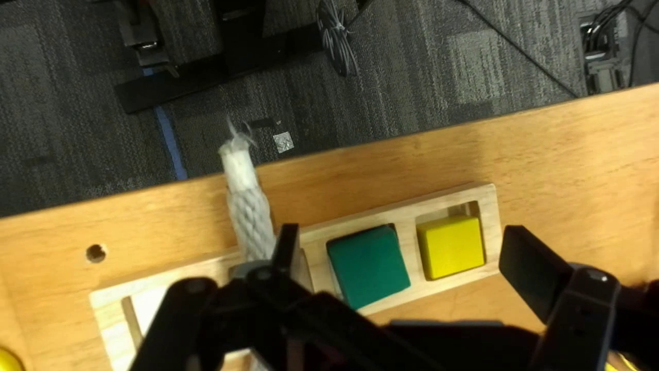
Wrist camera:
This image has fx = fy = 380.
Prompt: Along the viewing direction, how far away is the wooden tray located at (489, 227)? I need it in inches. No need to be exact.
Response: 8 in.

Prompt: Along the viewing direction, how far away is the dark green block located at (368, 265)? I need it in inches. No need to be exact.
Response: 8 in.

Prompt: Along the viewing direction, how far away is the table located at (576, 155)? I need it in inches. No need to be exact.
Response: 9 in.

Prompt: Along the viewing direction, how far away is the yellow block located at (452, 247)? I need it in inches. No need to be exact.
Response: 8 in.

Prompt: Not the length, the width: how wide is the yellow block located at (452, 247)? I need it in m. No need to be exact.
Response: 0.04 m.

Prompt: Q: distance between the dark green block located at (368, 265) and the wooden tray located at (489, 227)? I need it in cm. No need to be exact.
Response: 8 cm.

